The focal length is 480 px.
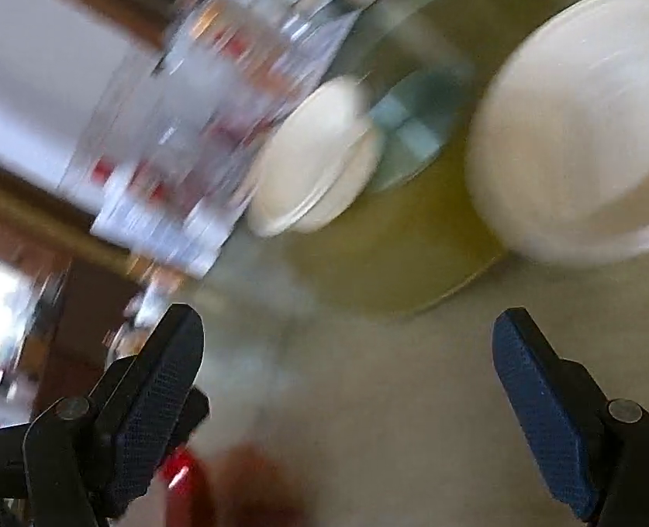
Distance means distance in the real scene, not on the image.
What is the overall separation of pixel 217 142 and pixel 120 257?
140.9 cm

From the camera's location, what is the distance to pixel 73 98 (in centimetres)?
170.0

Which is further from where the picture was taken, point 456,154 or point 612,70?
point 456,154

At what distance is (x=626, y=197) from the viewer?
205 mm

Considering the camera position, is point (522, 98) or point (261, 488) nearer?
point (522, 98)

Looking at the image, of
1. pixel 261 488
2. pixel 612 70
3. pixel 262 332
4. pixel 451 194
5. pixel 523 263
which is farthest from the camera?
pixel 262 332

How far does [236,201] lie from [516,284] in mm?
412

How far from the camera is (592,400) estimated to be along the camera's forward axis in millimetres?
79

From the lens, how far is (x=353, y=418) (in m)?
0.351

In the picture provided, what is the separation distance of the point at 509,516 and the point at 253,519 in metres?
0.253

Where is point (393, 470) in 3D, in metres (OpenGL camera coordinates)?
(0.045, -0.142, -0.302)

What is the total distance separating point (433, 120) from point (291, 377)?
258 mm

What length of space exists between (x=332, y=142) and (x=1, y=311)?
1457 millimetres

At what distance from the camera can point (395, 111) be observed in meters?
0.415

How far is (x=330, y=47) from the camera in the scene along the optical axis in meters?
0.601

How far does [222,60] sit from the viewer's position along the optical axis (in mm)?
595

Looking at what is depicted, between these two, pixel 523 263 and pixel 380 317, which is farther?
pixel 380 317

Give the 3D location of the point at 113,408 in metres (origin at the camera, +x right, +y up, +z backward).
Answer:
(-0.040, -0.029, -0.083)

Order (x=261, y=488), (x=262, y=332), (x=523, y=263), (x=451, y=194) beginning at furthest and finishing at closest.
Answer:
(x=262, y=332), (x=261, y=488), (x=451, y=194), (x=523, y=263)

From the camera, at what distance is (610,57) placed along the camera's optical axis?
8.42 inches

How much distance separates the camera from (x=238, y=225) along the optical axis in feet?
2.130

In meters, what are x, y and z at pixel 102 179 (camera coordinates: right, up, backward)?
(-0.310, 0.109, -0.610)

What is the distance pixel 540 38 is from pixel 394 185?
0.586ft
